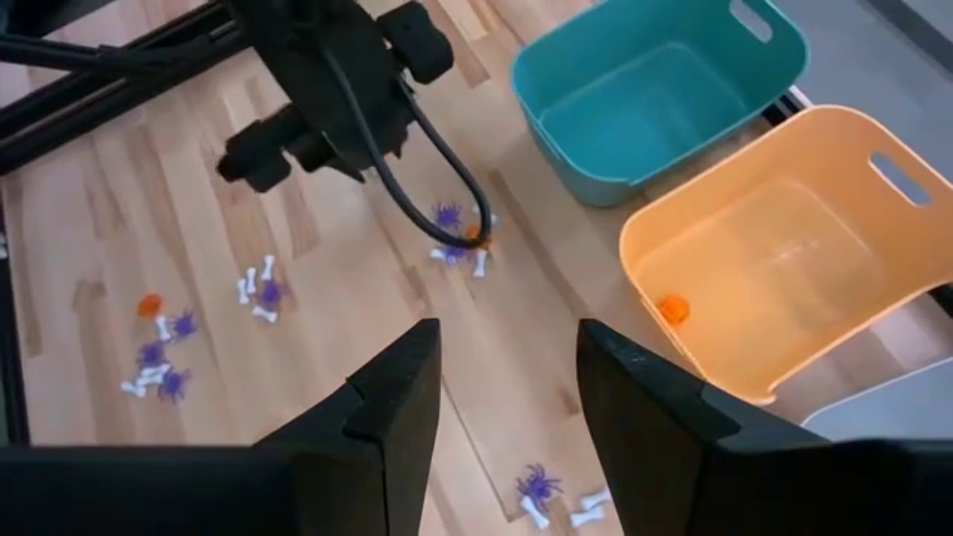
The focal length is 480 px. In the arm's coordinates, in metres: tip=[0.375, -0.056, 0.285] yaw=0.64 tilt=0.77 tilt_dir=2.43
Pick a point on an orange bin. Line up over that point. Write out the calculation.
Orange bin: pixel (894, 283)
Going straight down, the gripper lands at: (565, 427)
Offset right in the image ≈ 0.245 m
Offset up in the image ≈ 0.094 m
Image right, in the arm's axes = (cos(yaw), sin(yaw)) = (cos(0.64), sin(0.64)) = (0.802, 0.597)
Image up, in the arm's axes = (-sin(yaw), cos(yaw)) = (-0.597, 0.802)
Move = offset right × image right + offset up × image up = 0.245 × (0.802, 0.597) + 0.094 × (-0.597, 0.802) = (0.140, 0.222) m
New position = tip + move = (0.375, -0.056) + (0.140, 0.222) = (0.515, 0.166) m
Distance to move = √(0.140² + 0.222²) = 0.262 m
Lined up before the move (within 0.02 m)? 0.262 ≥ 0.02, so no
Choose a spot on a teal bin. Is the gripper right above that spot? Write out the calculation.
Teal bin: pixel (596, 125)
Going straight down, the gripper lands at: (565, 427)
Offset right in the image ≈ 0.047 m
Offset up in the image ≈ 0.263 m
Image right, in the arm's axes = (cos(yaw), sin(yaw)) = (cos(0.64), sin(0.64)) = (0.802, 0.597)
Image up, in the arm's axes = (-sin(yaw), cos(yaw)) = (-0.597, 0.802)
Move = offset right × image right + offset up × image up = 0.047 × (0.802, 0.597) + 0.263 × (-0.597, 0.802) = (-0.119, 0.239) m
New position = tip + move = (0.375, -0.056) + (-0.119, 0.239) = (0.256, 0.183) m
Distance to move = √((-0.119)² + 0.239²) = 0.267 m
Lined up (within 0.02 m)? 0.267 ≥ 0.02, so no
